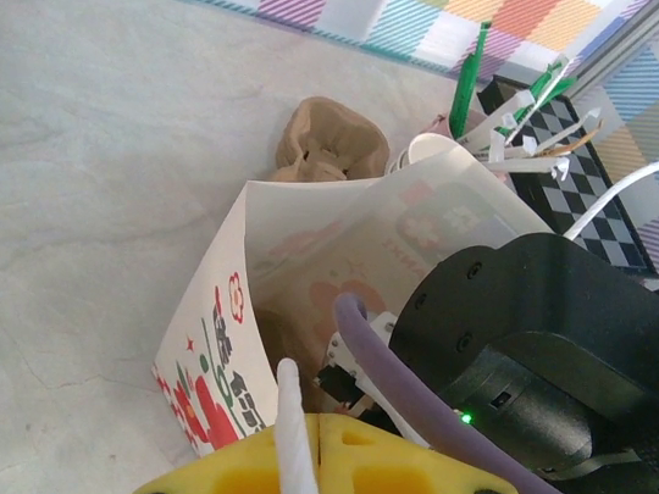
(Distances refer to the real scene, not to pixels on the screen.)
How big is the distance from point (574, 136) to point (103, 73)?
0.709 metres

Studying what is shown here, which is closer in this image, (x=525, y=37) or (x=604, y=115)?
(x=525, y=37)

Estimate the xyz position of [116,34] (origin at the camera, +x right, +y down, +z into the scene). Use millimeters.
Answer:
(-236, -235, 526)

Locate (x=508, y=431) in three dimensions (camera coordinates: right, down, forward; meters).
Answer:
(0.052, 0.054, 0.139)

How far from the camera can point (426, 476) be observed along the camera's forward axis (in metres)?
0.068

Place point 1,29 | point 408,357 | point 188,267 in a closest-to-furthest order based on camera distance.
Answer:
point 408,357 < point 188,267 < point 1,29

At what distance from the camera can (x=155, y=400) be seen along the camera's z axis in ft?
1.192

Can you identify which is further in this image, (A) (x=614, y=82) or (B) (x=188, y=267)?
(A) (x=614, y=82)

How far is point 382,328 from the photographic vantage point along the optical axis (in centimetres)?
25.4

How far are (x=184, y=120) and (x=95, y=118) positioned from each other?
89 millimetres

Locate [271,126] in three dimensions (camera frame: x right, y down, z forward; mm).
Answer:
(-68, -141, 564)

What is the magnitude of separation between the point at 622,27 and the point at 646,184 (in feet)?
0.887

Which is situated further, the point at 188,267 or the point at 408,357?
the point at 188,267

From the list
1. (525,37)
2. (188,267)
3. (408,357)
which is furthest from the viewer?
(525,37)

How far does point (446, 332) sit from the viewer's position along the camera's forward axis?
0.147 metres

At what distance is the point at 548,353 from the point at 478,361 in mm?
17

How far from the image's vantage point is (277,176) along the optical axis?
0.430 meters

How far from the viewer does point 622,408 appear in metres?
0.128

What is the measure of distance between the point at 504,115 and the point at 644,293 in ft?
1.047

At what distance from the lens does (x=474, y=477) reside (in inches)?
2.60

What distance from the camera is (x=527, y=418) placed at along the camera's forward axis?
0.136 m

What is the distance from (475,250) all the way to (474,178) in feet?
0.293

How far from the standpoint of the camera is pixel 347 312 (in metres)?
0.143
